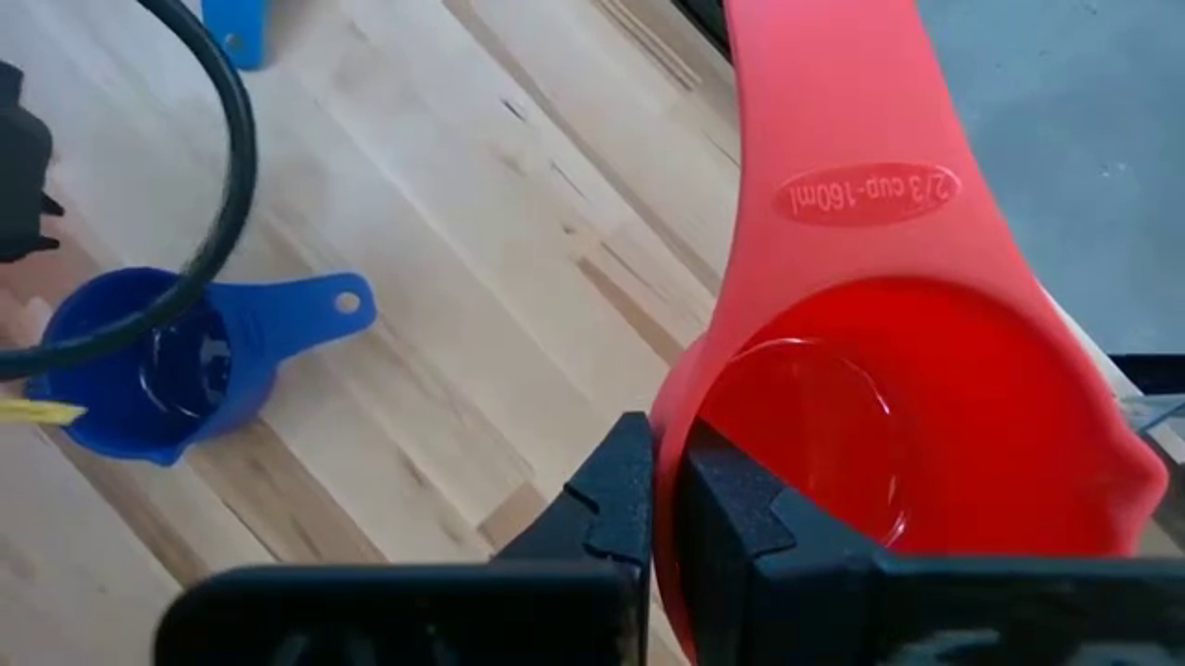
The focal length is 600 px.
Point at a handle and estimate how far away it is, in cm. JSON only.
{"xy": [293, 315], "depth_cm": 27.1}
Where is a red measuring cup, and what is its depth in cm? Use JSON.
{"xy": [885, 367], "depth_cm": 12.7}
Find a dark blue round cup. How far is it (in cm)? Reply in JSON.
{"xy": [171, 391], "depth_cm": 31.4}
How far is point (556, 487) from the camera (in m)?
0.320
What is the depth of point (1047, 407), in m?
0.102
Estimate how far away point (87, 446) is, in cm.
26.1
